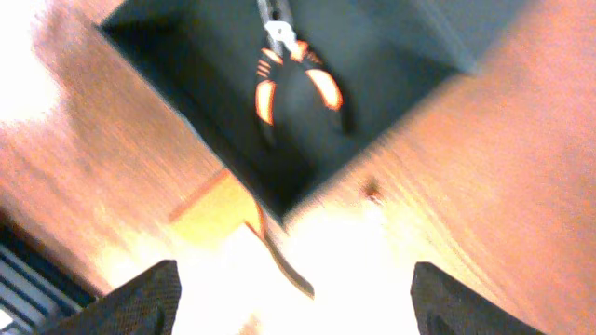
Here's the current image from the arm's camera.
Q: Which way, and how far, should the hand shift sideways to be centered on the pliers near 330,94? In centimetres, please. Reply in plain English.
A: The lateral offset of the pliers near 330,94 from the gripper fingertips is 3.2 centimetres to the right.
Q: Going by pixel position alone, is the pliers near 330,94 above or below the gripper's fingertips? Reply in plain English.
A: The pliers near 330,94 appears above the gripper's fingertips in the photo.
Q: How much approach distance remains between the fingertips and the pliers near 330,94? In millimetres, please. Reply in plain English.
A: Counting only the direction the gripper points, the pliers near 330,94 is ahead of the jaw tips by 219 millimetres.
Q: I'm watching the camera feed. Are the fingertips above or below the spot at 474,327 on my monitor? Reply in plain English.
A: In the picture, the fingertips are above the spot at 474,327.
